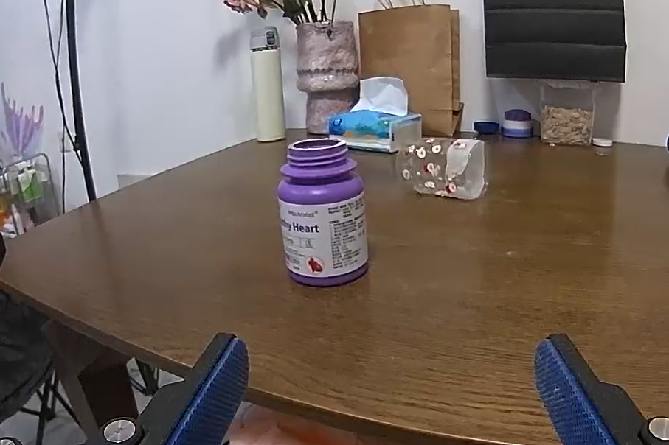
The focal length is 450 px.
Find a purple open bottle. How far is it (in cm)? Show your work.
Position in the image: (324, 220)
Endpoints: (279, 215), (365, 208)
Size in pixels = sqrt((365 - 279)^2 + (215 - 208)^2) = 86 px
True size: about 6.1 cm
Distance = focal length * true size / size in pixels = 450 * 6.1 / 86 = 31.9 cm
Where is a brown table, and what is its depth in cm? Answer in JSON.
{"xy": [584, 275], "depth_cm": 32.2}
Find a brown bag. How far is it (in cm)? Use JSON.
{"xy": [408, 62], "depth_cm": 86.6}
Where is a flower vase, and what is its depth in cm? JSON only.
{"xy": [327, 76], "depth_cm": 87.9}
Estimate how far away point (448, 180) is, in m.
0.495
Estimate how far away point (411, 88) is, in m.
0.874
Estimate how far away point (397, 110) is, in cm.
76.1
